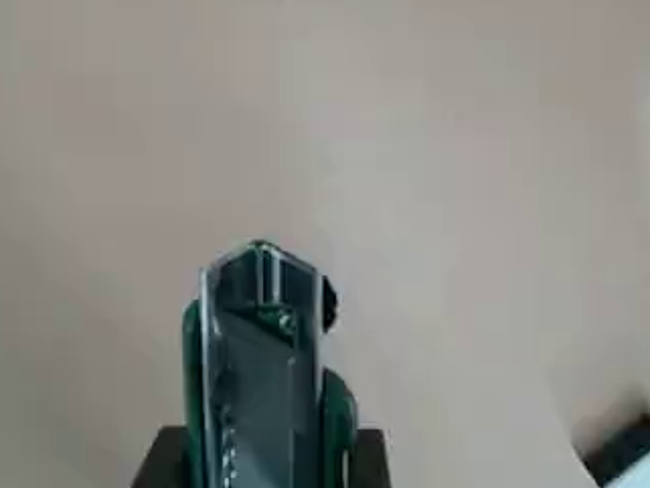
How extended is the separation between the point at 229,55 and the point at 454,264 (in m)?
0.214

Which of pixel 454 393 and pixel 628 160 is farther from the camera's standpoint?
pixel 454 393

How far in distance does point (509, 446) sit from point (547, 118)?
10.76 inches

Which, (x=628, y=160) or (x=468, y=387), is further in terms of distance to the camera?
(x=468, y=387)

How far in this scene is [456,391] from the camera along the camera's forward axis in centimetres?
60.2

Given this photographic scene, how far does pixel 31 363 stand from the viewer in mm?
514

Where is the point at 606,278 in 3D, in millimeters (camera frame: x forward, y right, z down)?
(585, 208, 25)

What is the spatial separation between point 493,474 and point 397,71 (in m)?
0.350

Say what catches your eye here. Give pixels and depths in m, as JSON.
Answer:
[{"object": "slim dark green-black utility knife", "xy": [262, 466], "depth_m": 0.142}]

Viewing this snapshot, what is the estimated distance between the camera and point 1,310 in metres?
0.493

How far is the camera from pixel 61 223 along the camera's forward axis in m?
0.476

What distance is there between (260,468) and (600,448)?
585 mm

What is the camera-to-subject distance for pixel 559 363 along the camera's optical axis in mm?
612

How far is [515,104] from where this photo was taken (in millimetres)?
507

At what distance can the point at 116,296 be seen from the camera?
50.6 centimetres

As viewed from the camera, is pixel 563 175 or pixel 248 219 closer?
pixel 248 219

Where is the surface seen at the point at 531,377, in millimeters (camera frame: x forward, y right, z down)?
(612, 159, 103)

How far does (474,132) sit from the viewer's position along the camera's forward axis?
509 millimetres
